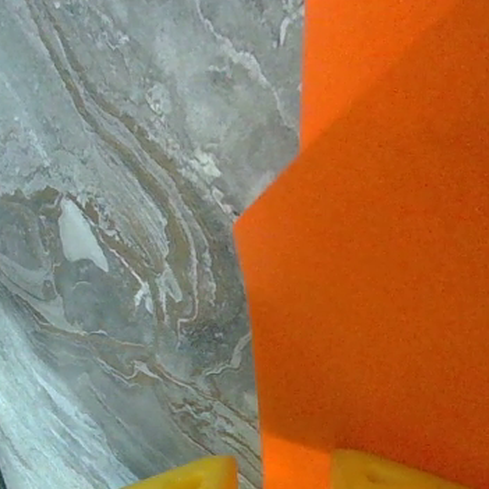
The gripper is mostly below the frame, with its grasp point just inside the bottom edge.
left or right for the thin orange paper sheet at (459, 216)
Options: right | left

right

